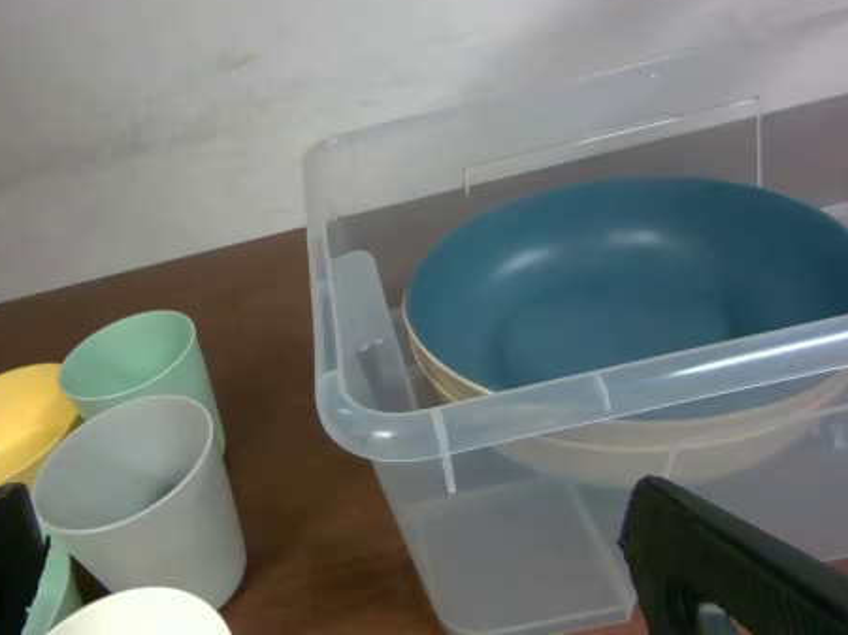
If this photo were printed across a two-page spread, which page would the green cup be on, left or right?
Left.
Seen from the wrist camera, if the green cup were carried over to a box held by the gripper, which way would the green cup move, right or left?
Right.
